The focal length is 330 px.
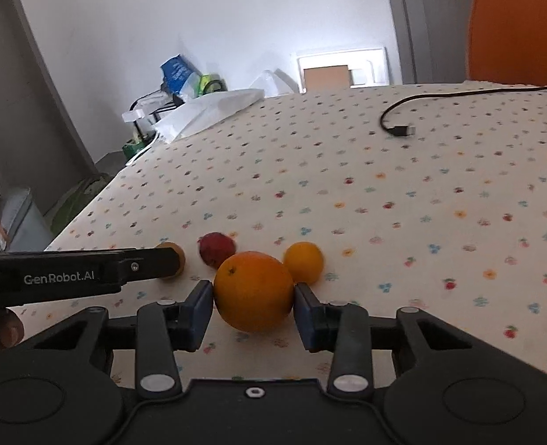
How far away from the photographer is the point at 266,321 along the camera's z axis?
0.413ft

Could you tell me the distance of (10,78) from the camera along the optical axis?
5.641ft

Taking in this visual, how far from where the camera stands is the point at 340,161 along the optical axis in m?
0.285

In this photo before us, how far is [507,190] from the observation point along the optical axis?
19.8cm

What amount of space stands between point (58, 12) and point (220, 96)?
7.724 feet

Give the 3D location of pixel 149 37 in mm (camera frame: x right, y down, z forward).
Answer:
(-759, -1143, 1705)

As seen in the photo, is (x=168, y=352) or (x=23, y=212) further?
(x=23, y=212)

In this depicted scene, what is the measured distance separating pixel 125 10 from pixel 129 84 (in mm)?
538

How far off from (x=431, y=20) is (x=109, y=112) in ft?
7.302

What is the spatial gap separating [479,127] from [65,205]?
266.0 centimetres

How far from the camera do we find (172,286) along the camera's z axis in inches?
8.52

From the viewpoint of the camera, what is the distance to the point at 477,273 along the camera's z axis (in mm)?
160

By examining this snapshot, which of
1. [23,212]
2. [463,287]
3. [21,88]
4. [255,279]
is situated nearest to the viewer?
[255,279]

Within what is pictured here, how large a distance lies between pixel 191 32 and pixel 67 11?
1086 millimetres

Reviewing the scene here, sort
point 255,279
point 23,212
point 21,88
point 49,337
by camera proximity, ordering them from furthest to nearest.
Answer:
1. point 21,88
2. point 23,212
3. point 255,279
4. point 49,337

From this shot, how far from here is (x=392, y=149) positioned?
278 millimetres

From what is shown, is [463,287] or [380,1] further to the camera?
[380,1]

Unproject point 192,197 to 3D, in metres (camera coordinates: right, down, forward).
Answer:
(-0.076, -0.024, 0.304)

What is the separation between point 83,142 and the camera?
2362 millimetres

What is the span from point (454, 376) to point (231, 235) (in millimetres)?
202

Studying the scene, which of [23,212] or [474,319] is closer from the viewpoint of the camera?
[474,319]

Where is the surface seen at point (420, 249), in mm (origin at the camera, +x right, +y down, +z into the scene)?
(89, 17, 186)

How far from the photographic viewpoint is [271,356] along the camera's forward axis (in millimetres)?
159
